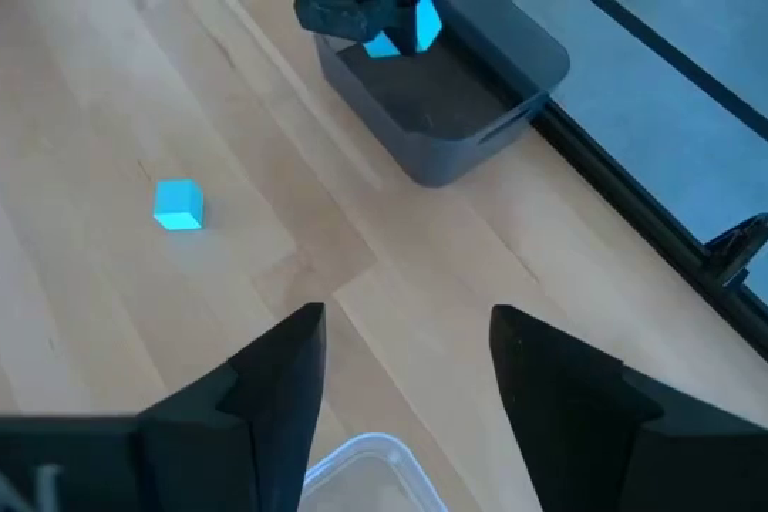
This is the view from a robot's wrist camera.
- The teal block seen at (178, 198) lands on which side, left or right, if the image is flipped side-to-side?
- Right
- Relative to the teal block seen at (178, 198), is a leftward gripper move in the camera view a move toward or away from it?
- Toward
